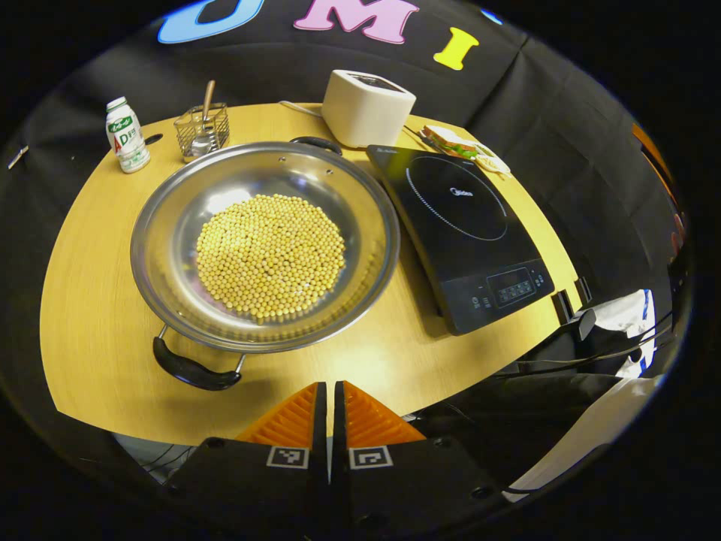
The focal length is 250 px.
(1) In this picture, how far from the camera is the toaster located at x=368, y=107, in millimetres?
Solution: That's 330 millimetres.
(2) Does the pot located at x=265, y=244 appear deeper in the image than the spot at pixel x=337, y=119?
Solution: nope
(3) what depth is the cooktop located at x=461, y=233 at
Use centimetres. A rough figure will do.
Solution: It's about 31 centimetres away.
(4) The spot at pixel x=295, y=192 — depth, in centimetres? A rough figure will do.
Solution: Maybe 31 centimetres.
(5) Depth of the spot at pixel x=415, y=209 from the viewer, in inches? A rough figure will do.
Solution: Close to 12 inches.
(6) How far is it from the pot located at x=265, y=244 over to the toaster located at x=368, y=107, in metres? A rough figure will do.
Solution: I'd say 0.32 metres.
